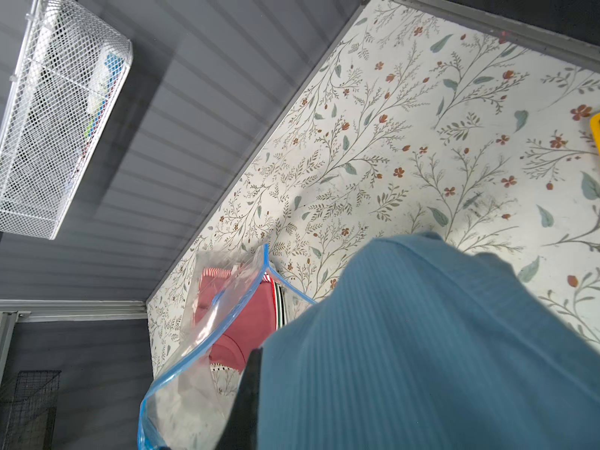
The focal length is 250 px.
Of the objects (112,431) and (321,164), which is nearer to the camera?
(321,164)

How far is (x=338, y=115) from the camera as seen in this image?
53.3 centimetres

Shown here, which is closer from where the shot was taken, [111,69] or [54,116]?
[111,69]

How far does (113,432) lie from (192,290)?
41.7 centimetres

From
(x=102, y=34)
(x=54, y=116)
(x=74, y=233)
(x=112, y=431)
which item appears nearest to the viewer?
(x=102, y=34)

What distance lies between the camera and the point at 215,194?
0.74 m

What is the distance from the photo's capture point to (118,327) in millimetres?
832

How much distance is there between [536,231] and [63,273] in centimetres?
103.8

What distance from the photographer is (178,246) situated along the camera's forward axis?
818 millimetres

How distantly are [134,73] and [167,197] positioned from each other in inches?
11.84

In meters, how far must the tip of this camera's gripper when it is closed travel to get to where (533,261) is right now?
0.36

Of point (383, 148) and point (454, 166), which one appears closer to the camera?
point (454, 166)

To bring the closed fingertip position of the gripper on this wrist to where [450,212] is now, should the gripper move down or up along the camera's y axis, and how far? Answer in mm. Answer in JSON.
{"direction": "up", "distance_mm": 67}

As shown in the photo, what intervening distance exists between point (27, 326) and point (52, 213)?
49.5 cm

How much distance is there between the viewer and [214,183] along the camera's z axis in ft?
2.34

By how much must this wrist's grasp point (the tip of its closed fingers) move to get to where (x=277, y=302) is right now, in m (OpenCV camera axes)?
(-0.038, 0.094, 0.403)

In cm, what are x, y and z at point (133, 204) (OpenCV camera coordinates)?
(-44.8, -5.2, 63.3)

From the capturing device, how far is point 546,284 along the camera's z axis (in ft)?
1.03

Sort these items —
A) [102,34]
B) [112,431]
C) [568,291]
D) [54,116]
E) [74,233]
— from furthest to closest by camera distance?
[112,431] > [74,233] > [54,116] > [102,34] > [568,291]

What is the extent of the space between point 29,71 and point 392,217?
62.2cm

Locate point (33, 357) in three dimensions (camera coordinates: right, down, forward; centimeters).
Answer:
(-74.4, 34.7, 63.3)

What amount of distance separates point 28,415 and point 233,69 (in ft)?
2.98

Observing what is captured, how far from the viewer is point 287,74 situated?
1.955 ft

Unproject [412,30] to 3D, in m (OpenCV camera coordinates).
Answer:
(0.199, -0.325, 0.471)

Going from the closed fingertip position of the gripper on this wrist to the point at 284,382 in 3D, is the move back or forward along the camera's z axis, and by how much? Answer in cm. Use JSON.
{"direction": "back", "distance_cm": 2.0}

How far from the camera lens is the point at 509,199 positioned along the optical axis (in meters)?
0.35

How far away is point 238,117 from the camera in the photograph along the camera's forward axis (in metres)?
0.61
